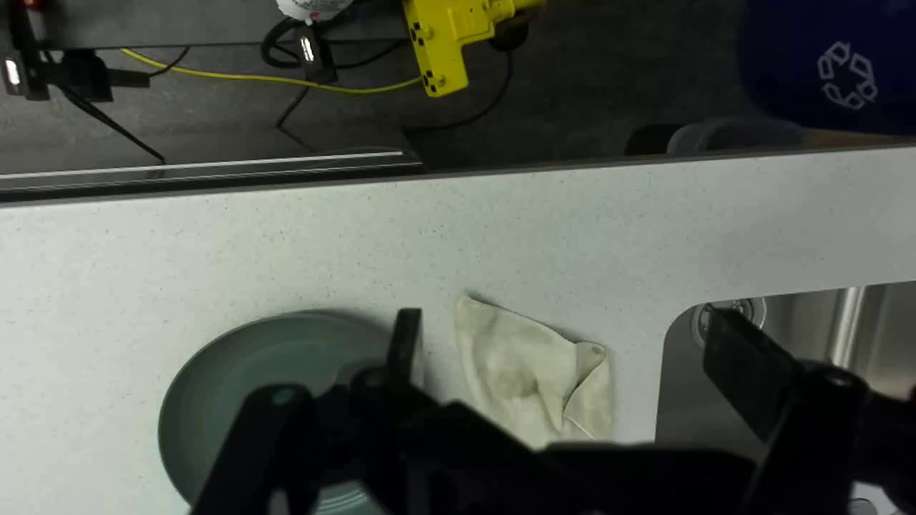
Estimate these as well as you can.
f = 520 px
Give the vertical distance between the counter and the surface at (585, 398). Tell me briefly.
The surface at (585, 398) is 20 mm above the counter.
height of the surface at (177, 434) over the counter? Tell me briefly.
Measured up from the counter, the surface at (177, 434) is at 21 mm.
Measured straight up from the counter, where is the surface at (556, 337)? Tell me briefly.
Measured up from the counter, the surface at (556, 337) is at 17 mm.
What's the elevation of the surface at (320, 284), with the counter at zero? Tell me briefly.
The surface at (320, 284) is 0 mm above the counter.
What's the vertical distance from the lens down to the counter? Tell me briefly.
The camera is 469 mm above the counter.
